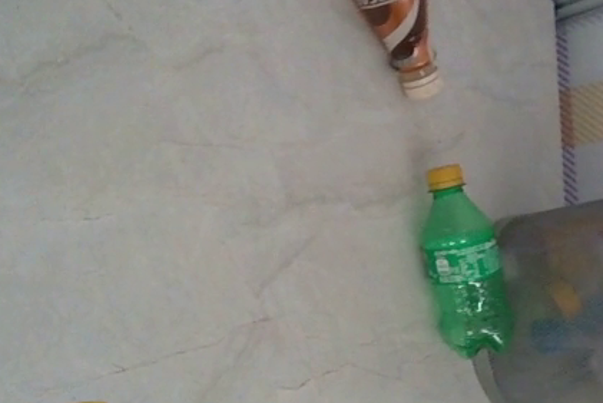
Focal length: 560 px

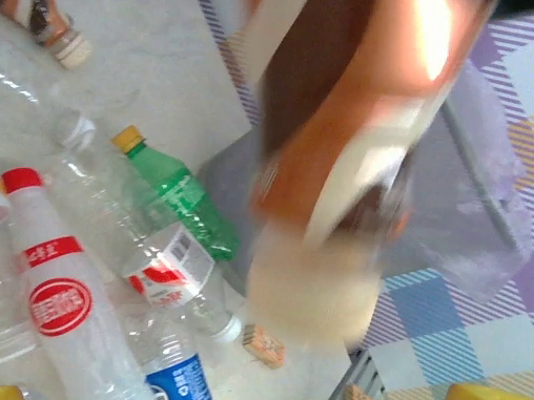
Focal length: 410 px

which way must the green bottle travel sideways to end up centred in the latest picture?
right

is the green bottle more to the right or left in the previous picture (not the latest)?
right

